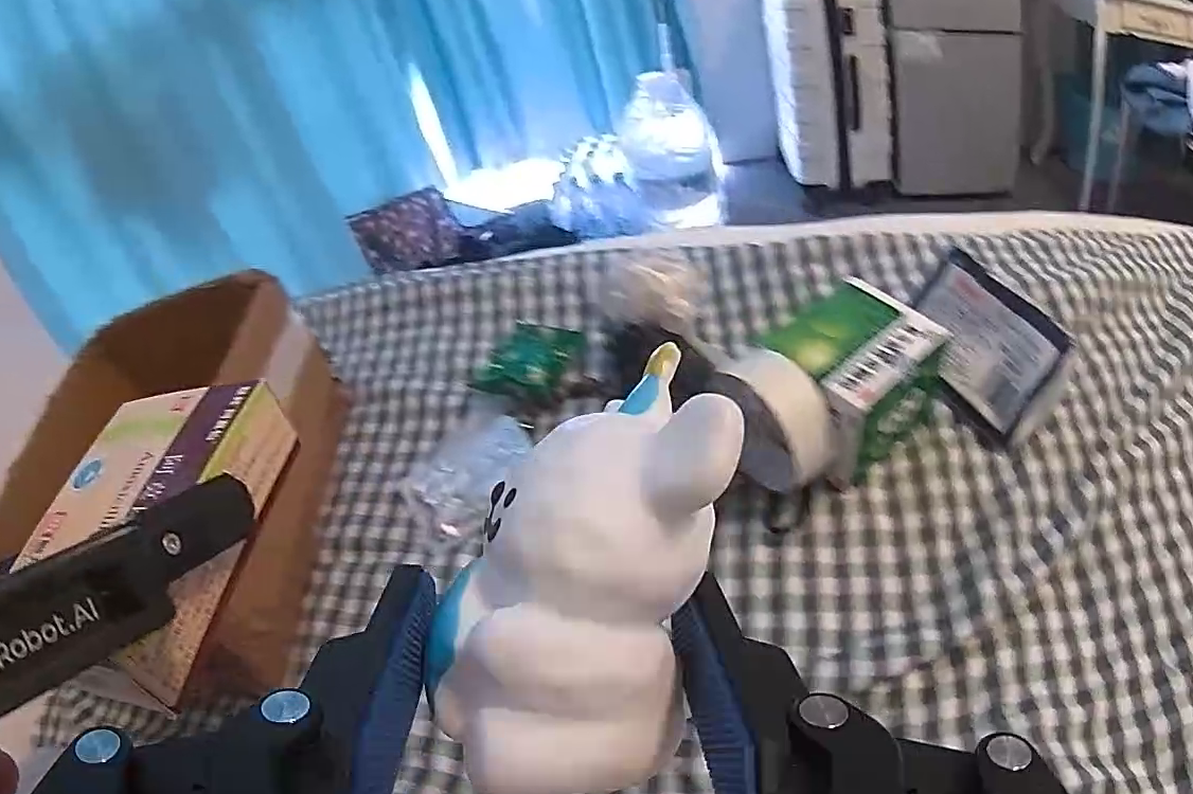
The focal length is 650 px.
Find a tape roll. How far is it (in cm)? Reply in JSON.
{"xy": [787, 418], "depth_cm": 32.5}
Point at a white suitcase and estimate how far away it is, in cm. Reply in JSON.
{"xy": [799, 13], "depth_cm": 129.7}
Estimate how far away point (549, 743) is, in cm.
8.6
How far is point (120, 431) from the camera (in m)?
0.188
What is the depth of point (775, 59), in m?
1.596
